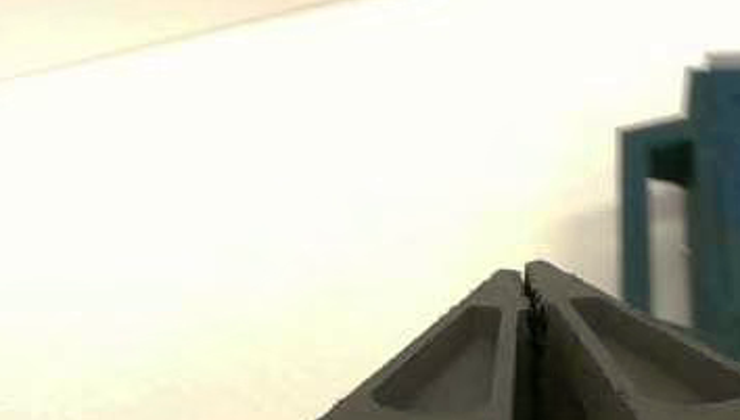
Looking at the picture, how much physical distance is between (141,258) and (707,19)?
0.396 m

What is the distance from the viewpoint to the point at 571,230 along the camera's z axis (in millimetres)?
519

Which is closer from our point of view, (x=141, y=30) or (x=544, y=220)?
(x=544, y=220)

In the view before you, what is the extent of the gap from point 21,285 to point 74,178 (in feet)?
0.258

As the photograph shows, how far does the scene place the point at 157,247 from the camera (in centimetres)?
57.4

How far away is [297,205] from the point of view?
1.868 feet

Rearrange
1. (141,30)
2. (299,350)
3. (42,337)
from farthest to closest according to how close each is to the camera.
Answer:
(141,30) > (42,337) > (299,350)

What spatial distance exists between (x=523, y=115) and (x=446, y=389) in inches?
19.32

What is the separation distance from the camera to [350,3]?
0.657m

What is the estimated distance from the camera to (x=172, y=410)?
1.680ft

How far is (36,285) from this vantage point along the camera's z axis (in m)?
0.578

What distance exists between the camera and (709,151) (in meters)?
0.429

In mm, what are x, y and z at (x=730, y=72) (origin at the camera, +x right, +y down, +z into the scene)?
(188, -72, 452)

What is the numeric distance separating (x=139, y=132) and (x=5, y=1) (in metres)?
0.130

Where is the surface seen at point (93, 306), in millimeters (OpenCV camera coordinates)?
(-162, 56, 560)

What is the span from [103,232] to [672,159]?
1.150 ft

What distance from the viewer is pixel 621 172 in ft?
1.417

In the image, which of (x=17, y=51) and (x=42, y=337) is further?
(x=17, y=51)

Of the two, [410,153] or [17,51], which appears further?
[17,51]

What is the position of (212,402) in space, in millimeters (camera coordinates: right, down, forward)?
(-83, 103, 510)

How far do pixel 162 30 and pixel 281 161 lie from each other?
15.9 cm

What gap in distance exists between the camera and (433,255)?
1.737 feet

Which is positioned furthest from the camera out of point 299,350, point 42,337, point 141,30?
point 141,30
